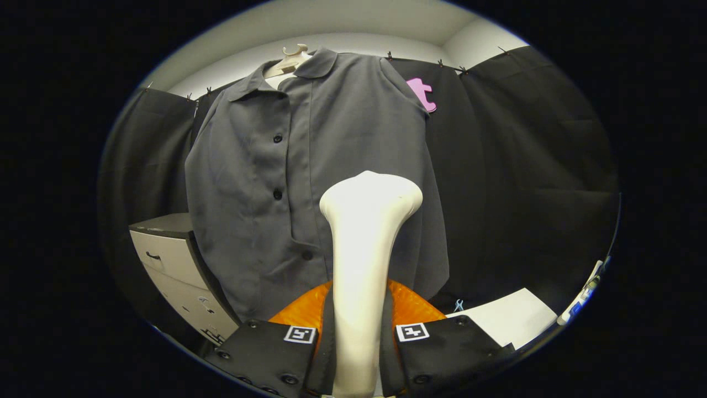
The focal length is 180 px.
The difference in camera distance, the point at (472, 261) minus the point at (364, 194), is 27.8 inches.
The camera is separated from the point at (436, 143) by 31.2 inches.
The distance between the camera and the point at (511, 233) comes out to 26.6 inches.
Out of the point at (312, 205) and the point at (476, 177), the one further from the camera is the point at (476, 177).
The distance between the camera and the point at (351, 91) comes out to 9.2 inches.
